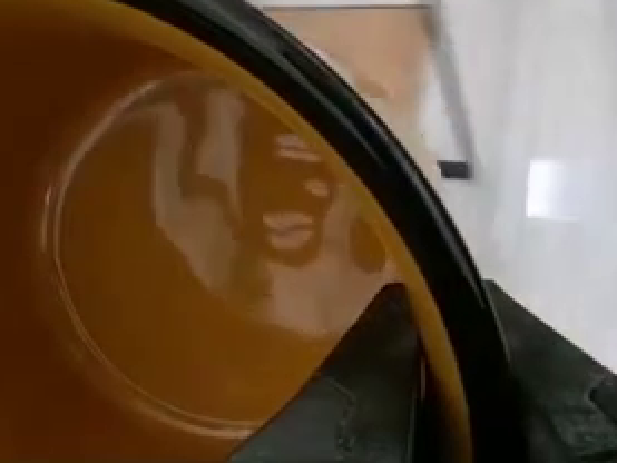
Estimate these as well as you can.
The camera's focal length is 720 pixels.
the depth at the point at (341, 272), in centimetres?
approx. 14.7 centimetres

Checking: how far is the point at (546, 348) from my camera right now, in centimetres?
approx. 8.0 centimetres

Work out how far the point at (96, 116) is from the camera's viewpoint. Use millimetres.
approx. 150 millimetres

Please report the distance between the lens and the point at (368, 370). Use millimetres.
approx. 77 millimetres

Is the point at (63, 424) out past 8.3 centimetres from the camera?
yes

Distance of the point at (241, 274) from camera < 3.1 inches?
no

